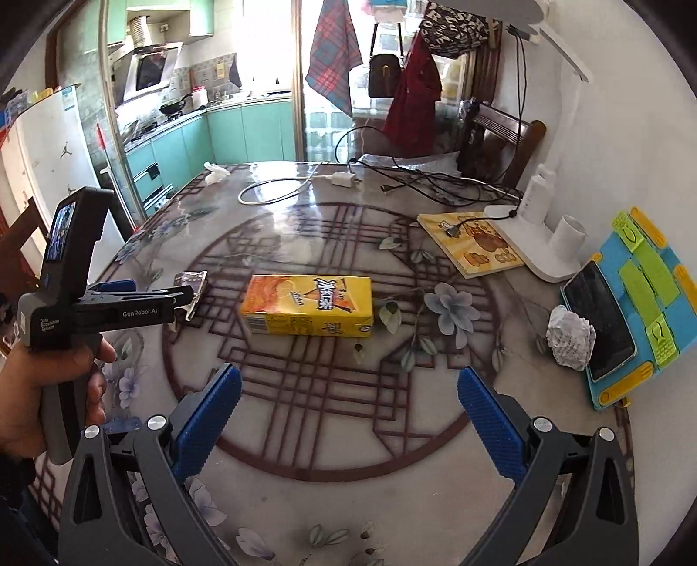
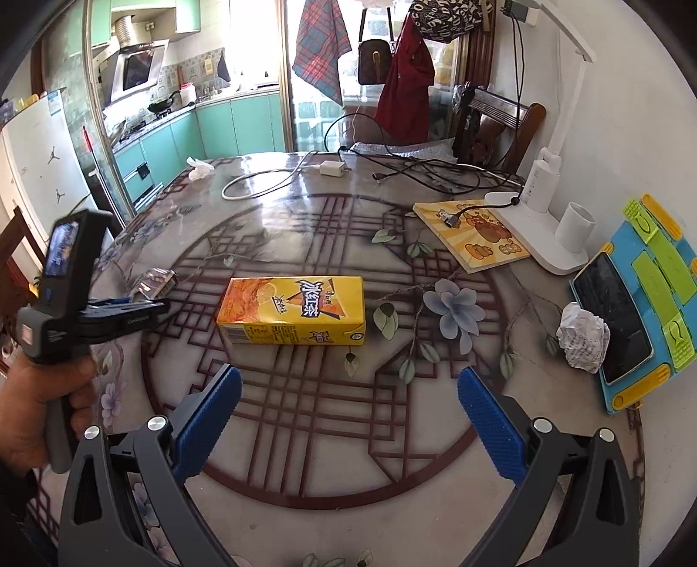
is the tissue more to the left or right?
left
